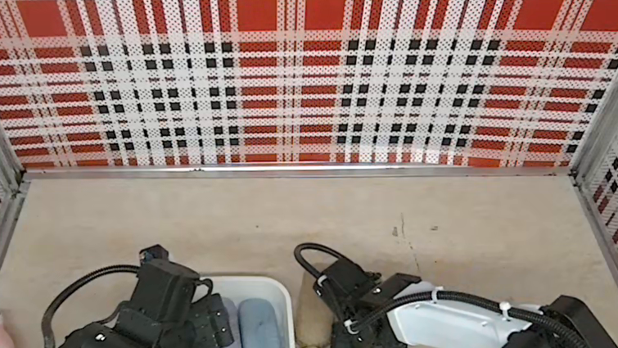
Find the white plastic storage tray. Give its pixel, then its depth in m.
(285, 291), 0.965 m
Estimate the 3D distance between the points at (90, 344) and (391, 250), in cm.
66.6
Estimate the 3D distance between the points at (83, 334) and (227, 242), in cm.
55.5
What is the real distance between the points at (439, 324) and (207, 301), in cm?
28.5
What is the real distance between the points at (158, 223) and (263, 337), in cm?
34.2
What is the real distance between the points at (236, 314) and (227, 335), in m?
0.226
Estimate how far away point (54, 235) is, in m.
1.136
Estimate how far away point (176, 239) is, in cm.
111.2
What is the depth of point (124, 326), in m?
0.631
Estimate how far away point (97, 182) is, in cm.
123.9
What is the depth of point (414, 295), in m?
0.681
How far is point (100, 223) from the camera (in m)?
1.162
